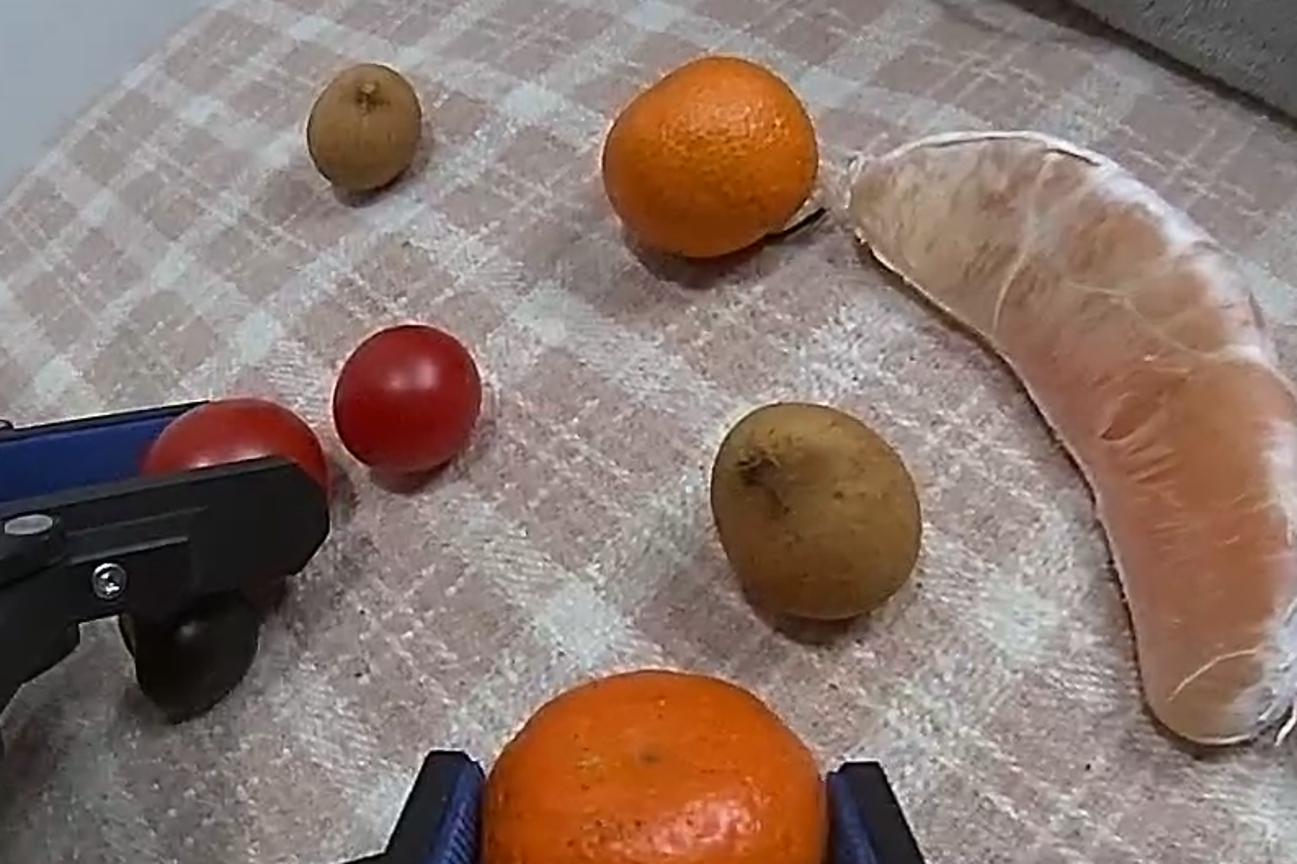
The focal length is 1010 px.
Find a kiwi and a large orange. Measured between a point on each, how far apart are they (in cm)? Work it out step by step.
Kiwi: at (817, 513), depth: about 12.4 cm
Large orange: at (654, 809), depth: about 10.3 cm
Offset in the image plane: about 3.7 cm
Depth offset = 12.4 - 10.3 = 2.1 cm
Straight-line distance = sqrt(offset in the image plane^2 + depth offset^2) = sqrt(3.7^2 + 2.1^2) = 4.3 cm
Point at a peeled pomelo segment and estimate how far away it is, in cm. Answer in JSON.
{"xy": [1126, 322], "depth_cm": 13.0}
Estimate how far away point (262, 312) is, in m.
0.199
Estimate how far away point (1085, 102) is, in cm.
17.3
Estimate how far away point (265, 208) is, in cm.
21.7
